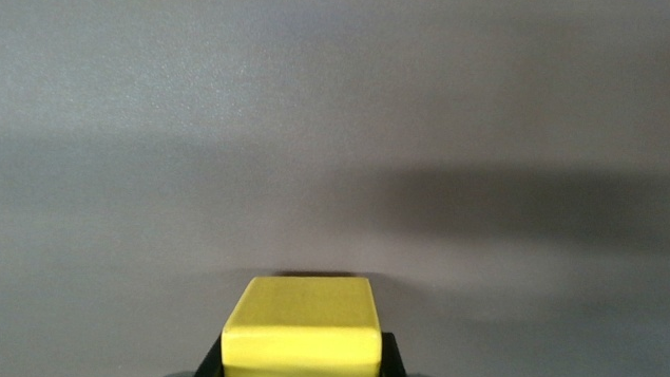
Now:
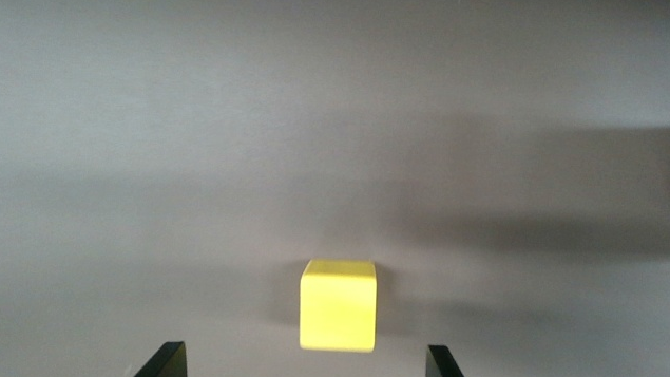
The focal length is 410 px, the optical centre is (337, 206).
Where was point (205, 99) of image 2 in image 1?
[64, 0]
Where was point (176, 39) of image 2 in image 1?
out of view
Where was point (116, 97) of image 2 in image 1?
out of view
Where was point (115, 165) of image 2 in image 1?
out of view
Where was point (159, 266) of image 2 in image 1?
[14, 297]
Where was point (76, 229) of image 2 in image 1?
out of view
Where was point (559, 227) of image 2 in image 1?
out of view
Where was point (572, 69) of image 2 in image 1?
out of view
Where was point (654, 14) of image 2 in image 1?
out of view
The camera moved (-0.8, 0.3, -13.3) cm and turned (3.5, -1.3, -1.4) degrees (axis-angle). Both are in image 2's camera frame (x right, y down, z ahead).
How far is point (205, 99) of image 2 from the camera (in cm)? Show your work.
Match in image 1: (64, 0)
Lens distortion: small
With the camera's turn undone = (64, 0) rotated by (-3.5, 1.3, 1.4) degrees = (89, 27)
Parallax in x = 89 − 205 = -116 px
Pixels from centre = 89 − 337 = -248 px
Depth = (focal length × move right − pixels from centre × move ahead) / parallax = (410 × (-0.8) − (-248) × (-13.3)) / (-116) = (-328 − 3298.4) / (-116) = -3626.4 / (-116) = 31.3 cm
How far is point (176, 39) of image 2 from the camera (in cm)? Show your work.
Match in image 1: out of view, so can't triangulate
Estimated depth ≈ 30.5 cm
